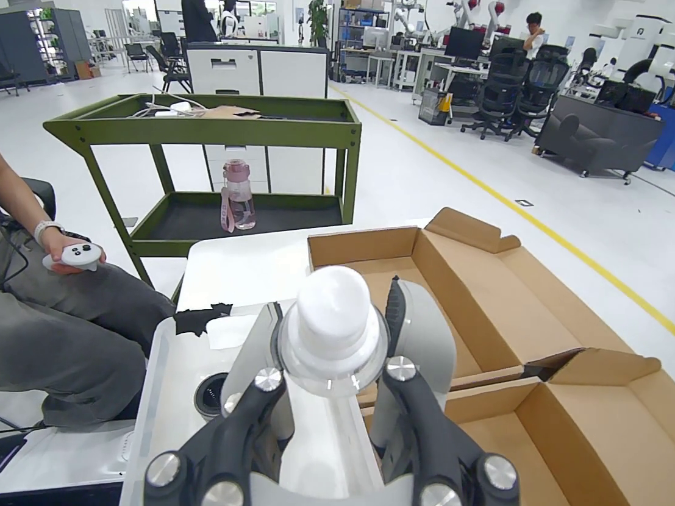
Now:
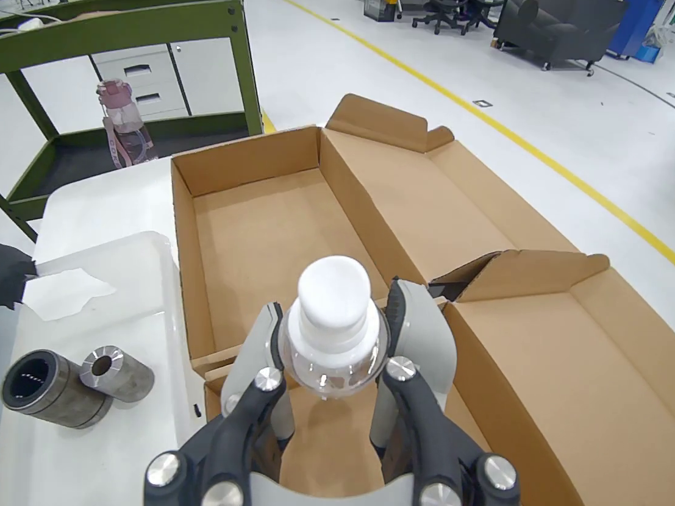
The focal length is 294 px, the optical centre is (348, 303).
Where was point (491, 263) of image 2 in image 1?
[576, 357]
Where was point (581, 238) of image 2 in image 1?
[621, 336]
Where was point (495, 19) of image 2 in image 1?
[537, 129]
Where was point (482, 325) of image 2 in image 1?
[567, 404]
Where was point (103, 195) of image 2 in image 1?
[237, 254]
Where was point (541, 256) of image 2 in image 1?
[611, 354]
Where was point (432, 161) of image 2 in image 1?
[502, 261]
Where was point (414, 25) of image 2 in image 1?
[463, 130]
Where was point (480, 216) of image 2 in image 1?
[547, 312]
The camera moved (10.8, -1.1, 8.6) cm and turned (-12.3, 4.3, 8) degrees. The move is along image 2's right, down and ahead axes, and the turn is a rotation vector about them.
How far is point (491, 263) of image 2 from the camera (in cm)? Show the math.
In image 1: (576, 357)
Lens distortion: too large to triangulate
Estimated depth ≈ 23.9 cm
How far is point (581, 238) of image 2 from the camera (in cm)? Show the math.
In image 1: (621, 336)
Lens distortion: too large to triangulate
Estimated depth ≈ 126.5 cm
